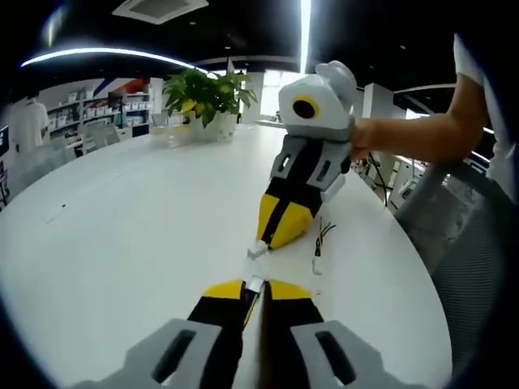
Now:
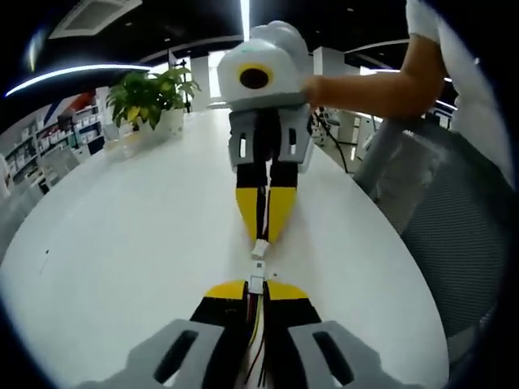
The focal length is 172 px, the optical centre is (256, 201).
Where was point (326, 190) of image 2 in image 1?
[368, 222]
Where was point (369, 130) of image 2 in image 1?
[407, 175]
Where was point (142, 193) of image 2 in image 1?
[182, 181]
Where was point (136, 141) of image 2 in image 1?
[184, 134]
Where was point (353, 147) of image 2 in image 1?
[389, 192]
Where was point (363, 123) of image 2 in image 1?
[402, 168]
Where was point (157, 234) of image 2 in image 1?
[191, 223]
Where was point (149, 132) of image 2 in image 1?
[199, 129]
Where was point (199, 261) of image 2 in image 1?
[233, 261]
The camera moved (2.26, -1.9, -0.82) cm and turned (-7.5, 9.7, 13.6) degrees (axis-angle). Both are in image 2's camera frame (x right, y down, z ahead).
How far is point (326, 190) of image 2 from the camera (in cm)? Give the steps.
In image 1: (368, 222)
Lens distortion: too large to triangulate
Estimated depth: about 26.3 cm
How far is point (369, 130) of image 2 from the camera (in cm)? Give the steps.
In image 1: (407, 175)
Lens distortion: too large to triangulate
Estimated depth: about 210.8 cm
